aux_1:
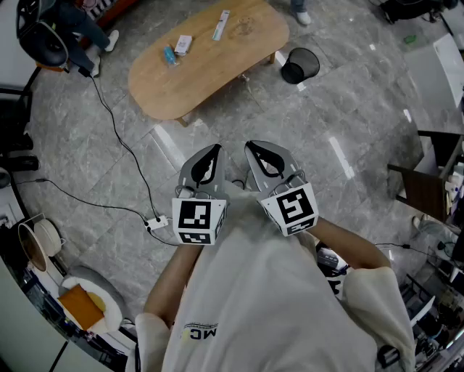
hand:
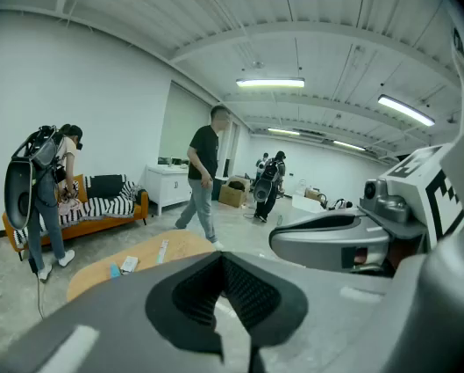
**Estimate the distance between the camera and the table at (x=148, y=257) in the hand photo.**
approximately 0.70 m

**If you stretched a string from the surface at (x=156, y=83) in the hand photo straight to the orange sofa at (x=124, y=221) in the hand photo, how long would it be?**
approximately 2.29 m

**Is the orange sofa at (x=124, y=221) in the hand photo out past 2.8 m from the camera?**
no

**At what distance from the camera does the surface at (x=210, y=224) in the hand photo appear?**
approximately 1.59 m

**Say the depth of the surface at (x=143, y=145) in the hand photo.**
approximately 1.94 m

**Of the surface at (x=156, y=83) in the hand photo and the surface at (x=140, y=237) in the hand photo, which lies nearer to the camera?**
the surface at (x=140, y=237) in the hand photo

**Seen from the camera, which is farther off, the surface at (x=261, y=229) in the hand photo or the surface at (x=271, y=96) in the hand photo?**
the surface at (x=271, y=96) in the hand photo

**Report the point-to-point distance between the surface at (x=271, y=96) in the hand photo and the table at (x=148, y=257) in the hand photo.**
approximately 3.66 m

